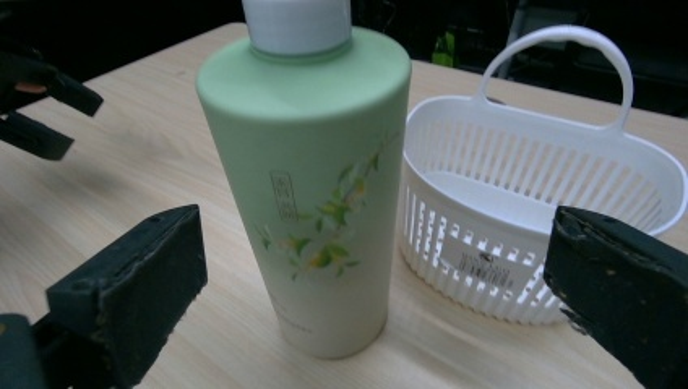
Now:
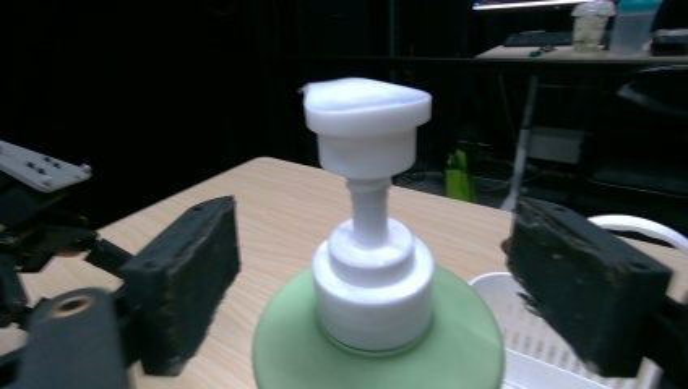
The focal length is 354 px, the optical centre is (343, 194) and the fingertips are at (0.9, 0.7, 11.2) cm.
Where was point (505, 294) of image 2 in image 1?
[456, 118]
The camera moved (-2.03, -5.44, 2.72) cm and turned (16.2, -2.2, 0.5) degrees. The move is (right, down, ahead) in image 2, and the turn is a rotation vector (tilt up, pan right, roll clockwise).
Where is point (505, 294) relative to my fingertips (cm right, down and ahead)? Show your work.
Same point in image 1: (456, 118)
Lens distortion: small
With the camera's turn undone = (456, 118) rotated by (-16.2, 2.2, -0.5) degrees = (469, 218)
Disparity in y = 218 − 294 = -76 px
Pixels from centre = 218 − 194 = 24 px
Depth = (focal length × move down − pixels from centre × move ahead) / disparity = (354 × (-5.44) − 24 × 2.72) / (-76) = (-1925.76 − 65.28) / (-76) = -1991.04 / (-76) = 26.2 cm
Right of the camera = (x − centre x) × depth / focal length = (505 − 343) × 26.2 / 354 = 12.0 cm
Down from the camera = (y − centre y) × depth / focal length = (294 − 194) × 26.2 / 354 = 7.4 cm
Offset = (right, down, depth) − fingertips = (12.0, 7.4, 26.2) − (0.9, 0.7, 11.2) = (11.1, 6.7, 15.0) cm
Between the fingers? no
